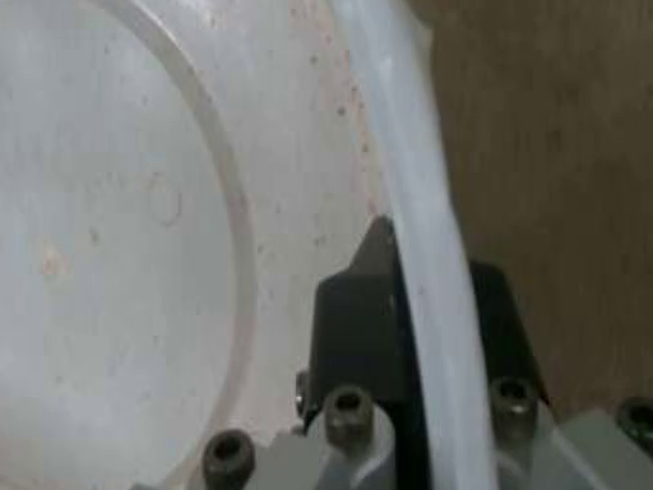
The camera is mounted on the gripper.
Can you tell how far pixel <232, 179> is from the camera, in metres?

Approximately 0.181 metres.

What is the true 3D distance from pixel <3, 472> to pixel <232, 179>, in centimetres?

Approximately 11.4 centimetres.

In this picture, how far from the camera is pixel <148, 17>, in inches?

Approximately 6.9 inches.

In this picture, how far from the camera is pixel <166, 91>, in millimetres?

Approximately 179 millimetres.

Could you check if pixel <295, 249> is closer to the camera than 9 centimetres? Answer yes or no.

No.

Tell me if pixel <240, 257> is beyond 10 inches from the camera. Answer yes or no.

No.

